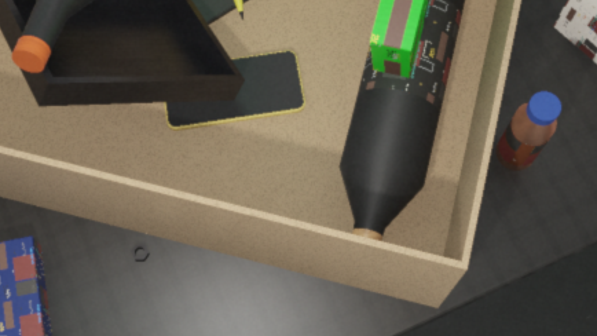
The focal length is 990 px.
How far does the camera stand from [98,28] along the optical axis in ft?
3.328

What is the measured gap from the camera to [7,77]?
3.568ft

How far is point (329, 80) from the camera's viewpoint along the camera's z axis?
3.584ft

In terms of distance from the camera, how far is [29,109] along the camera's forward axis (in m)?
1.076

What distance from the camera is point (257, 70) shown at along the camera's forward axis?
1086 mm

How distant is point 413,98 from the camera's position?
3.259 feet

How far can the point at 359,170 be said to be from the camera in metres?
0.979

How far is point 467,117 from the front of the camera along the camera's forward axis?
3.545 feet

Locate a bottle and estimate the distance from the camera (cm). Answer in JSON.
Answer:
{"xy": [400, 116], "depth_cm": 98.5}
